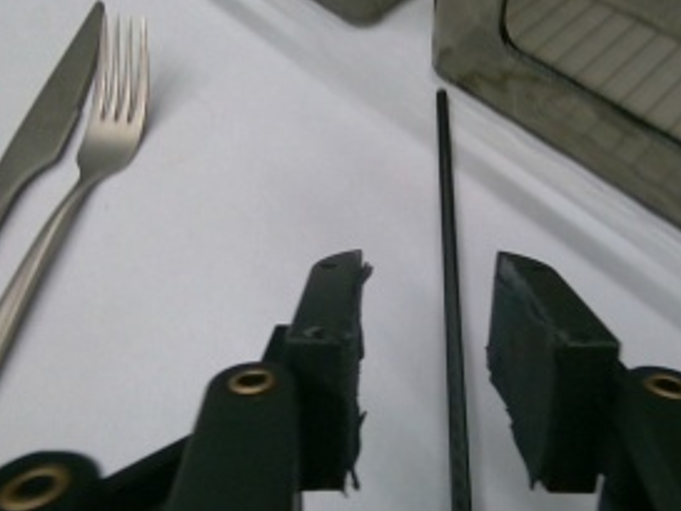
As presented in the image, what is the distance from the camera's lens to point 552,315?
0.076 m

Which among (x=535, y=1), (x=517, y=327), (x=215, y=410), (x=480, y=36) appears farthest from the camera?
(x=535, y=1)

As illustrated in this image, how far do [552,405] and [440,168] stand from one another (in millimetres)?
128

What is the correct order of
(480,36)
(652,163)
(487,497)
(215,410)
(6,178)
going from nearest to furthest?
1. (215,410)
2. (487,497)
3. (652,163)
4. (480,36)
5. (6,178)

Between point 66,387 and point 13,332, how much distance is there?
28mm

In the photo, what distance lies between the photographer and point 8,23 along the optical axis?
10.34 inches

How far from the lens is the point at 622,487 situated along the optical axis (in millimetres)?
66

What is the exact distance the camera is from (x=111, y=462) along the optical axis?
0.502 feet

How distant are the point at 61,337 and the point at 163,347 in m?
0.034

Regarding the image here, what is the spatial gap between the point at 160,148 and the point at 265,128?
0.041 meters

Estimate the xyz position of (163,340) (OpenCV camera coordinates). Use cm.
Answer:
(-5.4, 2.6, 17.0)

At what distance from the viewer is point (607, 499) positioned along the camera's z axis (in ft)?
0.226

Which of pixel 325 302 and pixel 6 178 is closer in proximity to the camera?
pixel 325 302

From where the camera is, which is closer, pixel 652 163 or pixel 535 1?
pixel 652 163

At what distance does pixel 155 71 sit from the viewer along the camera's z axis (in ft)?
0.768

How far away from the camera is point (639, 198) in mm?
177

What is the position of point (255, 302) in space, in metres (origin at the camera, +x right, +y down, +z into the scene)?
(-0.026, 0.015, 0.172)

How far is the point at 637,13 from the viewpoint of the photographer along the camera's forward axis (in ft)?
0.448

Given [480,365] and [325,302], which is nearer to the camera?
[325,302]

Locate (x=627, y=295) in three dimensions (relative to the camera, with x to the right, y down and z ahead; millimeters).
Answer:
(88, 12, 161)

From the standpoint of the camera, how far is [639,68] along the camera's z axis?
0.682 feet

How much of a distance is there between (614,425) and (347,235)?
12.1 cm

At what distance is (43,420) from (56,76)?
149 mm
